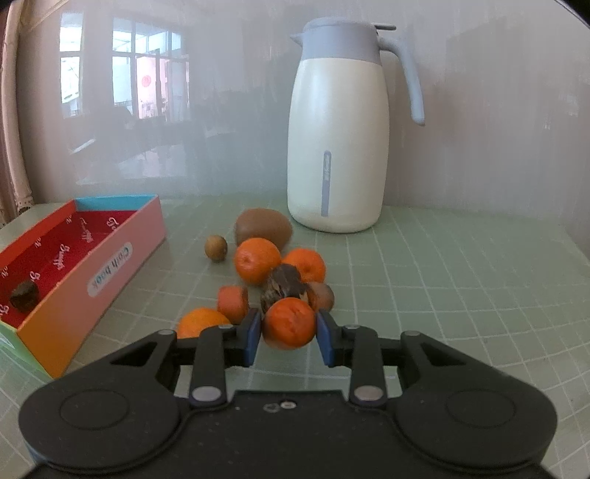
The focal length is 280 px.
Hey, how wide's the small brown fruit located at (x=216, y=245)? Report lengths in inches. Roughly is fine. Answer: 1 inch
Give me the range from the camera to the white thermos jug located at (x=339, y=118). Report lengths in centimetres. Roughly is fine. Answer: 27 centimetres
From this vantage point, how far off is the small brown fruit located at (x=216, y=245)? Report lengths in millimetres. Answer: 270 millimetres
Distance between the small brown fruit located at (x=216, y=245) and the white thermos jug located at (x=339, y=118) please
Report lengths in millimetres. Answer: 185 millimetres
